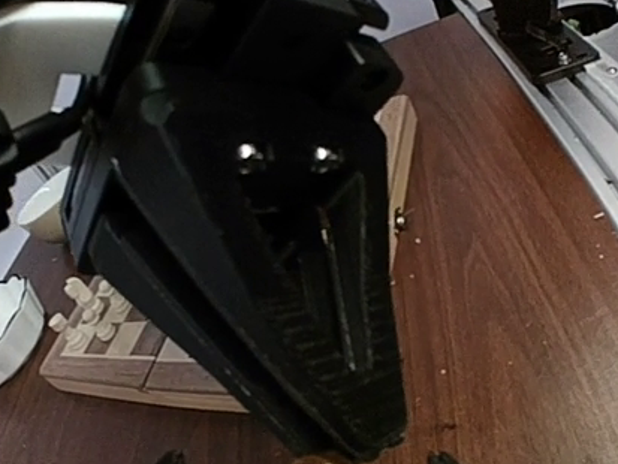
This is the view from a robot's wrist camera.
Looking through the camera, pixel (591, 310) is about 232 mm away.
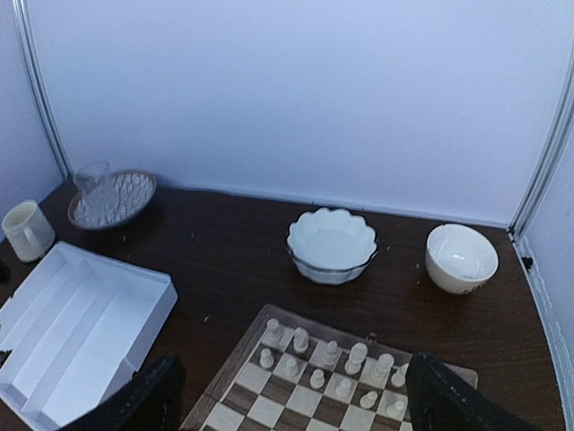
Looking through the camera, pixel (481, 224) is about 550 mm away.
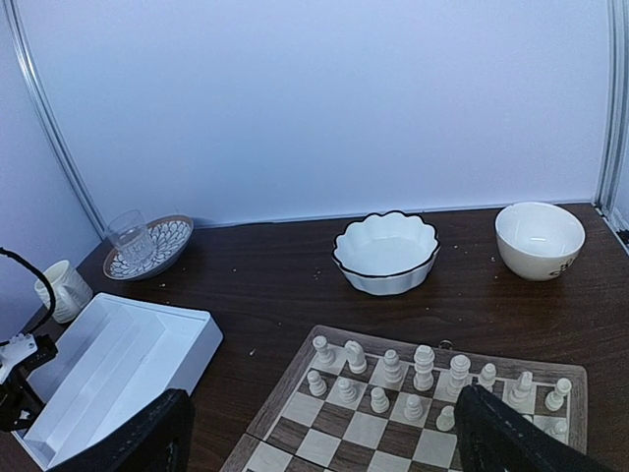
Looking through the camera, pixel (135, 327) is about 446 mm away.
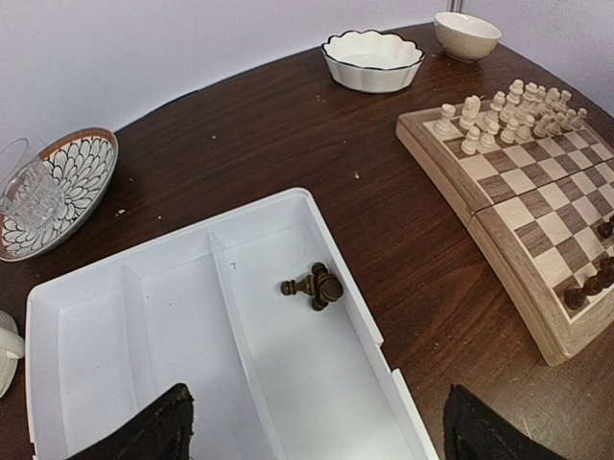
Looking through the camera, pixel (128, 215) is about 302 mm away.
